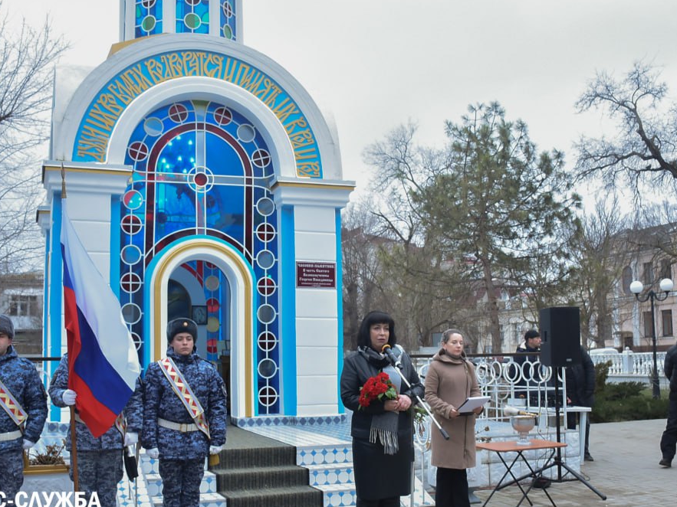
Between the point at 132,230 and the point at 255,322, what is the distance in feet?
6.68

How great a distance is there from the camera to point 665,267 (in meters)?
25.8

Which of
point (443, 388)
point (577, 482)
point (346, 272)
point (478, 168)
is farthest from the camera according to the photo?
point (346, 272)

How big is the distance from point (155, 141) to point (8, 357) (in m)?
5.03

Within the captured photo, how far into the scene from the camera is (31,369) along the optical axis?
19.0 ft

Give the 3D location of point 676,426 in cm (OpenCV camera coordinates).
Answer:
(444, 229, 1014)

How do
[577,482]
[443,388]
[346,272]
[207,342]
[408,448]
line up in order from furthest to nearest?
[346,272] > [207,342] > [577,482] > [443,388] > [408,448]

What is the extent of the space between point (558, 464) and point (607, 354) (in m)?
22.4

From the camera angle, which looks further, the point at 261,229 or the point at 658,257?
the point at 658,257

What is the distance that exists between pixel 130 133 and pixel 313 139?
252 centimetres

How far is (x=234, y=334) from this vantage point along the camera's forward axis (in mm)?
10224

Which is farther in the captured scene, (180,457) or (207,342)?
(207,342)

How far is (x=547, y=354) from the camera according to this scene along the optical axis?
30.2 ft

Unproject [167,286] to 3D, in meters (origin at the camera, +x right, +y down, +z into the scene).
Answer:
(-2.28, 0.45, 10.09)

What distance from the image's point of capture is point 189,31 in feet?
39.2

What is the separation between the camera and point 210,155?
1053 cm

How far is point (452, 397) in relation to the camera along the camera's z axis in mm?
6966

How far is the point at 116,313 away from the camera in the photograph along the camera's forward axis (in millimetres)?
6088

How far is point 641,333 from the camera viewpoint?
150 feet

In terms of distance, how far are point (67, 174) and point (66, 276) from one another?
11.8ft

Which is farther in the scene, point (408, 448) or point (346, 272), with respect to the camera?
point (346, 272)

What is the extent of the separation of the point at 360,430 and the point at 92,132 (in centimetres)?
598

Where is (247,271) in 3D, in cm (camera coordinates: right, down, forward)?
(-123, 24, 1025)
